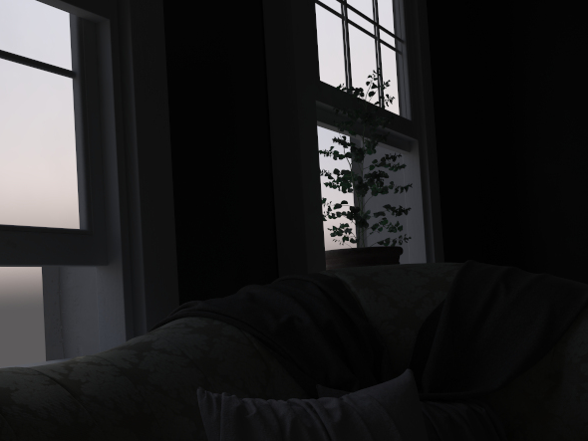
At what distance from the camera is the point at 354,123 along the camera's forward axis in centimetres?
407

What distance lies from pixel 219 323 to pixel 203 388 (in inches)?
10.6

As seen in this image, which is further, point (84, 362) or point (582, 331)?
point (582, 331)

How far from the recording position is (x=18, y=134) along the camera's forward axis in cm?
231

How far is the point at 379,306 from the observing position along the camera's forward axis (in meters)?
2.34

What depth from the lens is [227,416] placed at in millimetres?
1653

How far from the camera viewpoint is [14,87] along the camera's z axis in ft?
7.58

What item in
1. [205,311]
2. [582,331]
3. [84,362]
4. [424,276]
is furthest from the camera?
[424,276]

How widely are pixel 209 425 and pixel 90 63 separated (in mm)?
1310

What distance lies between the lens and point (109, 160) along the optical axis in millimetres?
2559

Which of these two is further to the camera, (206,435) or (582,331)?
(582,331)

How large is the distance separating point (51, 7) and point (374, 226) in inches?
77.8

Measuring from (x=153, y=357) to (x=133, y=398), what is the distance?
0.60 feet

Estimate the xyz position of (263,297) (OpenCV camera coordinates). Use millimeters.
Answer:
(-78, 197, 2258)

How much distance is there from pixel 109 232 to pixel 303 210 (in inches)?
46.5

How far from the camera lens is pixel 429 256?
5.06 metres

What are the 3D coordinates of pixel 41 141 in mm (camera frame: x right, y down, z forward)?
(-688, -214, 2381)

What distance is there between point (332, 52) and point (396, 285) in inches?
77.7

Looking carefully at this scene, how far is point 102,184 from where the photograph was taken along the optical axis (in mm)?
2556

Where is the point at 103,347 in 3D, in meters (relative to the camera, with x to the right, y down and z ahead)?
(-0.56, 0.37, 2.54)

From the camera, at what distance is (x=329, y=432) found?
1680 millimetres

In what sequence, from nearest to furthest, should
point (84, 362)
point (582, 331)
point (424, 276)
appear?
point (84, 362), point (582, 331), point (424, 276)

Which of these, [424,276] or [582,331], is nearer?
[582,331]
